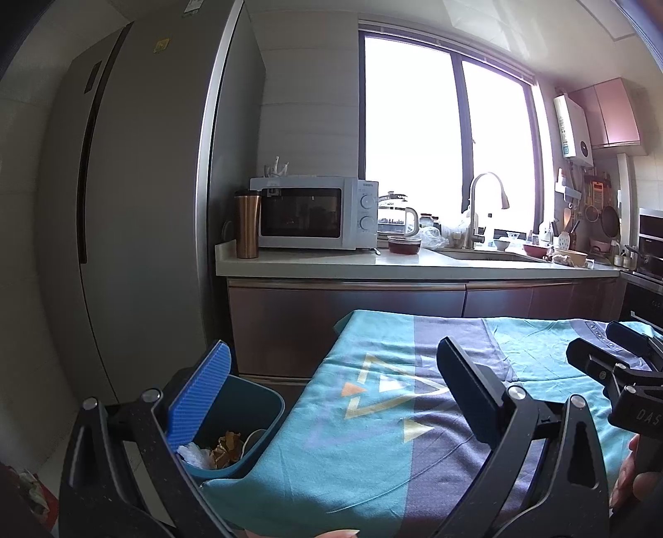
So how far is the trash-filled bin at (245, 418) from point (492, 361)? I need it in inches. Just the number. 16.7
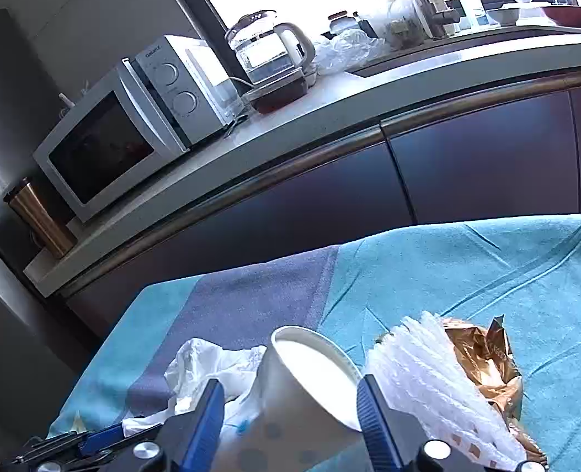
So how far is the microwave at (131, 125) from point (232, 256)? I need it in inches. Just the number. 14.2
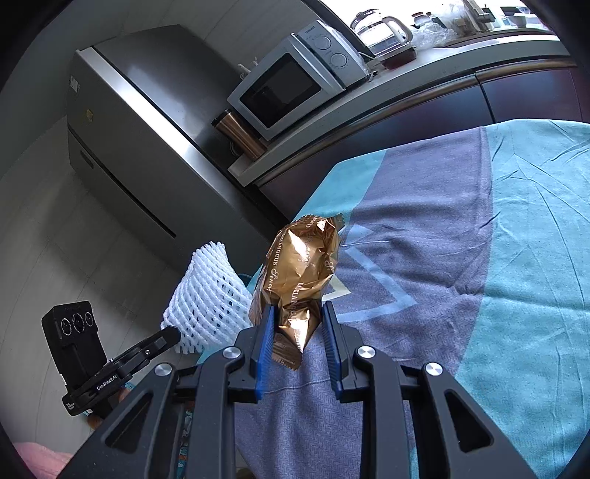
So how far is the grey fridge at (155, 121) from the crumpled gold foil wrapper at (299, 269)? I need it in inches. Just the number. 29.1
